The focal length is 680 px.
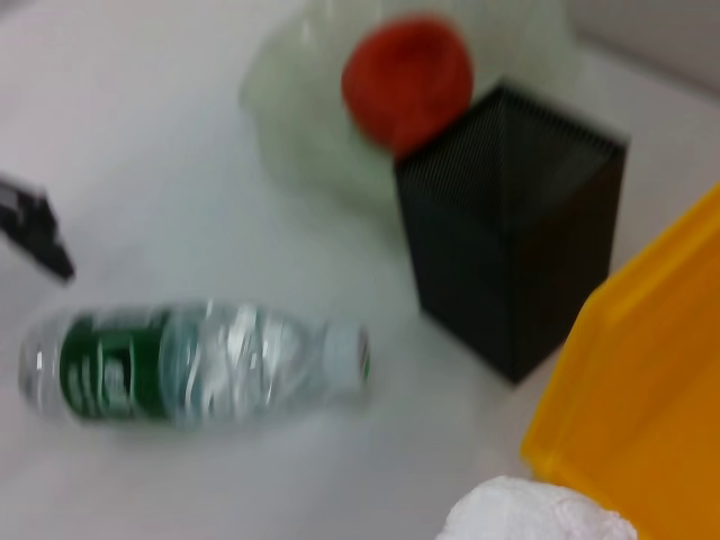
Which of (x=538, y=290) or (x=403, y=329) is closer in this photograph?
(x=538, y=290)

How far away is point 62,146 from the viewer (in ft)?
1.815

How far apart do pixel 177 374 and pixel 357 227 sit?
0.159m

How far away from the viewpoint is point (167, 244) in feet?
1.517

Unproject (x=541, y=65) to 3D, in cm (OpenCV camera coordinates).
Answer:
(11.6, -13.7, 45.7)

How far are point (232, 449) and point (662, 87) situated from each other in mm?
364

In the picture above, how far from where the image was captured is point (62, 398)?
342 millimetres

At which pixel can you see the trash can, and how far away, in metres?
[657, 381], 0.300 metres

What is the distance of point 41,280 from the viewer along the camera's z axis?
0.465 metres

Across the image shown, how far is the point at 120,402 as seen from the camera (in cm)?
33.4

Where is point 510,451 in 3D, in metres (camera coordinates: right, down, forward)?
(0.068, 0.086, 0.328)

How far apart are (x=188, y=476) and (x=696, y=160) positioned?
346 mm

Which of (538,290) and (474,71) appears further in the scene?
(474,71)

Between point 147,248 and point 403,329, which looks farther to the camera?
point 147,248

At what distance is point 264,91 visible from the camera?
45.8 cm

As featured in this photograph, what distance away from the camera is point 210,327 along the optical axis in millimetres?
337

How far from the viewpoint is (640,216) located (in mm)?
401

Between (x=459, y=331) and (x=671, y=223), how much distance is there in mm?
143
